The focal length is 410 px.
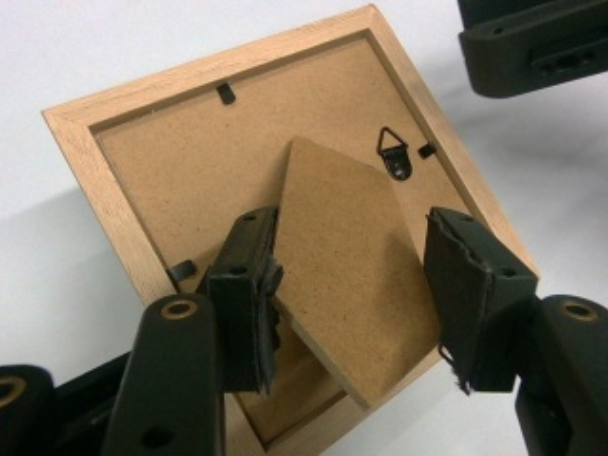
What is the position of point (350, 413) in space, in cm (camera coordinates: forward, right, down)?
(10.5, 1.2, 4.7)

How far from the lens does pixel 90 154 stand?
4.07 inches

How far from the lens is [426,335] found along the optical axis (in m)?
0.085

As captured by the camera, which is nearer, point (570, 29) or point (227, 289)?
point (227, 289)

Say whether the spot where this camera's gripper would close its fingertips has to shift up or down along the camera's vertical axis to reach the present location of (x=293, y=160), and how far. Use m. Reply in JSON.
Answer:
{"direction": "up", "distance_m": 0.026}

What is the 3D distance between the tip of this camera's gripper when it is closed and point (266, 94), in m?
0.059

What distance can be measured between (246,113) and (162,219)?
1.66 inches

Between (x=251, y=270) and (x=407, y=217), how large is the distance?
0.078 m

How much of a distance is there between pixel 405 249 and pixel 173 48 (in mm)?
188

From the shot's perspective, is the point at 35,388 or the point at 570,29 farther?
the point at 570,29

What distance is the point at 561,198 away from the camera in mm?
201

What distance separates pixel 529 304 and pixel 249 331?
0.049 metres

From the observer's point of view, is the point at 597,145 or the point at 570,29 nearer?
the point at 570,29

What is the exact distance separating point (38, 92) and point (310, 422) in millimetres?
199

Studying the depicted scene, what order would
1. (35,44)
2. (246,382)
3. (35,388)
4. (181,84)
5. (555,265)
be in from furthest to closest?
(35,44) → (555,265) → (181,84) → (246,382) → (35,388)

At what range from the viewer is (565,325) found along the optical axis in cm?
6.2

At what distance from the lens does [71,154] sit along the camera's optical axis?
0.102 m

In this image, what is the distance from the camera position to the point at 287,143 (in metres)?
0.129

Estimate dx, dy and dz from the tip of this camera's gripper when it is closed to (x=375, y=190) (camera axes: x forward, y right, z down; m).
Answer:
(0.004, 0.007, -0.018)

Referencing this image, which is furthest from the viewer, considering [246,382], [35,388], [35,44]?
[35,44]

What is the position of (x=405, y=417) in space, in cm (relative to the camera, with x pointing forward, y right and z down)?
(14.5, 3.6, 6.7)

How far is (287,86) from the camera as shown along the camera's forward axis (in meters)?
0.135

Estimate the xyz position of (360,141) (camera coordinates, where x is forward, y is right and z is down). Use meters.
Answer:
(0.139, 0.019, -0.029)

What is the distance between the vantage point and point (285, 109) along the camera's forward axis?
133 millimetres

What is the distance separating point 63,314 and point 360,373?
4.90 inches

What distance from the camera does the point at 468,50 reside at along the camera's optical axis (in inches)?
5.30

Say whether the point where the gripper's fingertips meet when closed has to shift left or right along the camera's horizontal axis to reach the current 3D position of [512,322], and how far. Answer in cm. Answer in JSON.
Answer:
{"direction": "right", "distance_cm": 2.3}
